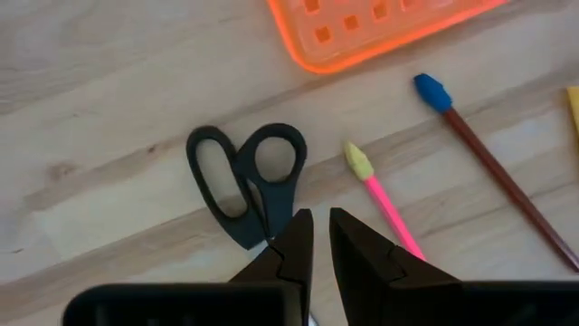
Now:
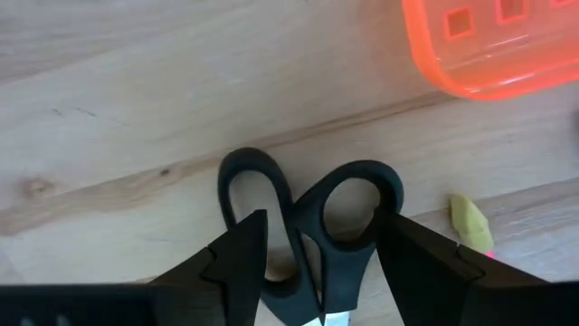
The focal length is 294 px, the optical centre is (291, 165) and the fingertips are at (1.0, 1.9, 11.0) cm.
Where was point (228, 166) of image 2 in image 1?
[192, 139]
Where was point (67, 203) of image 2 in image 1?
[84, 180]
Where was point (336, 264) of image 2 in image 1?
[270, 195]
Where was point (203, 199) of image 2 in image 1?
[180, 165]
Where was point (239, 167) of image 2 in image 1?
[199, 138]
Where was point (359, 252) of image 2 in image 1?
[283, 183]
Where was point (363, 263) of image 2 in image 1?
[291, 193]
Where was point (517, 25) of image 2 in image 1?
[355, 34]
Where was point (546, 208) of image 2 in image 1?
[407, 147]
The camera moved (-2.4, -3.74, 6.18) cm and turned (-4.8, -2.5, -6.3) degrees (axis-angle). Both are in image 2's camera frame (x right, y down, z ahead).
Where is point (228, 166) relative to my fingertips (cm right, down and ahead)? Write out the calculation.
Same point in image 1: (192, 139)
Lens distortion: small
With the camera's turn undone = (192, 139) rotated by (4.8, 2.5, 6.3) degrees = (210, 104)
Shift in y = 104 - 166 = -62 px
Pixels from centre = 104 - 165 = -61 px
Depth = (focal length * move down - pixels from centre * move ahead) / shift = (294 * (-3.74) - (-61) * 6.18) / (-62) = (-1099.56 - (-376.98)) / (-62) = -722.58 / (-62) = 11.7 cm
Right of the camera = (x - centre x) * depth / focal length = (228 - 291) * 11.7 / 294 = -2.5 cm
Down from the camera = (y - centre y) * depth / focal length = (166 - 165) * 11.7 / 294 = 0.0 cm
From the fingertips = (right, down, depth) - fingertips = (-2.5, 0.0, 11.7) - (1.0, 1.9, 11.0) = (-3.5, -1.9, 0.7) cm
Would closing now pinch that exact spot? maybe
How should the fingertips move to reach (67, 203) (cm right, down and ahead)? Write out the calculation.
Same point in image 1: (84, 180)
Lens distortion: small
With the camera's turn undone = (84, 180) rotated by (4.8, 2.5, 6.3) degrees = (103, 134)
Shift in y = 134 - 203 = -69 px
Pixels from centre = 134 - 165 = -31 px
Depth = (focal length * move down - pixels from centre * move ahead) / shift = (294 * (-3.74) - (-31) * 6.18) / (-69) = (-1099.56 - (-191.58)) / (-69) = -907.98 / (-69) = 13.2 cm
Right of the camera = (x - centre x) * depth / focal length = (67 - 291) * 13.2 / 294 = -10.1 cm
Down from the camera = (y - centre y) * depth / focal length = (203 - 165) * 13.2 / 294 = 1.7 cm
From the fingertips = (right, down, depth) - fingertips = (-10.1, 1.7, 13.2) - (1.0, 1.9, 11.0) = (-11.1, -0.2, 2.2) cm
Would closing now pinch that exact spot? no
